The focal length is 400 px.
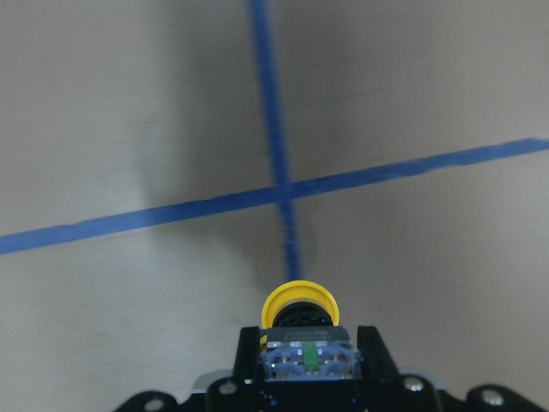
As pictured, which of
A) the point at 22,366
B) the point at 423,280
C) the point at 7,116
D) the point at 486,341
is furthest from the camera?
the point at 486,341

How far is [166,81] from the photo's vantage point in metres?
0.23

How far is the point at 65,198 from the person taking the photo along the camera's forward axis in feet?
0.73

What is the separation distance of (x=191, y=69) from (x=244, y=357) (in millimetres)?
166

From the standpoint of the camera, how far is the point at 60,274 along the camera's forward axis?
226 millimetres

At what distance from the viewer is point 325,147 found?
257 mm

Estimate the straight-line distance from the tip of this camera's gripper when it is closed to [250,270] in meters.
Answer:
0.10

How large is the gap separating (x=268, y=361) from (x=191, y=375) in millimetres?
148

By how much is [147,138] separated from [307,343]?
0.15 m

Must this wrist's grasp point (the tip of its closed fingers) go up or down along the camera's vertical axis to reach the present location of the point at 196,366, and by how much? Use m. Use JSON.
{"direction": "down", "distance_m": 0.046}

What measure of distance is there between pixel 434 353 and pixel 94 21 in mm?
319

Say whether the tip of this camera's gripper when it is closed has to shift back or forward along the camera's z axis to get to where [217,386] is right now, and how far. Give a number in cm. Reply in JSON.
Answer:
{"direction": "back", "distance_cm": 4.9}

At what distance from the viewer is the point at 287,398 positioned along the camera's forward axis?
123 mm

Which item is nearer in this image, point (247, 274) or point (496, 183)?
point (247, 274)

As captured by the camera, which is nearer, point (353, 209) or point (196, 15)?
point (196, 15)

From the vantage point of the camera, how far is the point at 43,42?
0.21 meters

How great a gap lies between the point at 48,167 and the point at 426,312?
0.885 feet

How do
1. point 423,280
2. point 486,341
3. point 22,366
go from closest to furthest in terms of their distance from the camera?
point 22,366
point 423,280
point 486,341

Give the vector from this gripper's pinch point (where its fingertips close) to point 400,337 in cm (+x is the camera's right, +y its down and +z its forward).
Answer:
(7.9, 4.0, 13.5)

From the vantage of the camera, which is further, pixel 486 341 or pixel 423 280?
pixel 486 341

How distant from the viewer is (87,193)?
22.4 centimetres

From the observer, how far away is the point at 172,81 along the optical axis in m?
0.23

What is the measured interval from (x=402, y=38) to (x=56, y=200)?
234mm

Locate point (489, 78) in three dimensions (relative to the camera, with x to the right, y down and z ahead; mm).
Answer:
(149, -90, 280)

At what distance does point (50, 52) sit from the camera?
0.21 m

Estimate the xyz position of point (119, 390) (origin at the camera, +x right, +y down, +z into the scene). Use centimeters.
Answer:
(-9.8, 11.5, 24.6)

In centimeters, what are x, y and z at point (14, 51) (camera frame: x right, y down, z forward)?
(-13.6, -8.0, 20.4)
